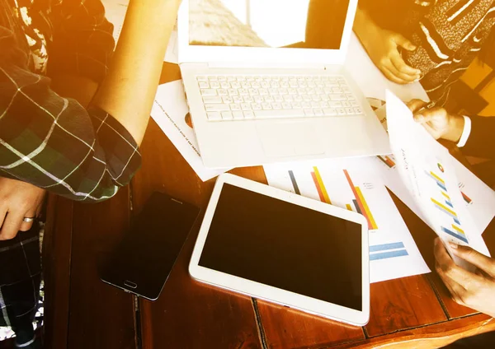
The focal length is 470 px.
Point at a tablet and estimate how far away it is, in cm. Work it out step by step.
Location: (285, 249)
Endpoints: (204, 218), (369, 284)
Size in the image = sqrt((369 - 204)^2 + (284 - 218)^2) = 178 px
Physical size ≈ 25.0 cm
Distance = focal length * physical size / size in the image = 470 * 25.0 / 178 = 66.0 cm
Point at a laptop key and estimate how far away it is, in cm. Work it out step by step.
Location: (279, 114)
Endpoints: (254, 114), (304, 113)
Size in the image = sqrt((304 - 254)^2 + (114 - 113)^2) = 50 px
Physical size ≈ 8.5 cm
Distance = focal length * physical size / size in the image = 470 * 8.5 / 50 = 79.9 cm
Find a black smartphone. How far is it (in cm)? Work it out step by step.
Location: (150, 246)
Endpoints: (123, 289), (180, 201)
Size in the image = sqrt((180 - 123)^2 + (289 - 201)^2) = 105 px
Physical size ≈ 14.2 cm
Distance = focal length * physical size / size in the image = 470 * 14.2 / 105 = 63.6 cm
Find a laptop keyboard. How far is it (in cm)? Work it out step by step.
Location: (275, 96)
Endpoints: (201, 95), (355, 98)
Size in the image = sqrt((355 - 201)^2 + (98 - 95)^2) = 154 px
Physical size ≈ 27.0 cm
Distance = focal length * physical size / size in the image = 470 * 27.0 / 154 = 82.4 cm
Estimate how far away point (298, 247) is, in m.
0.672
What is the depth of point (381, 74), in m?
0.990
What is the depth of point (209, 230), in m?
0.653
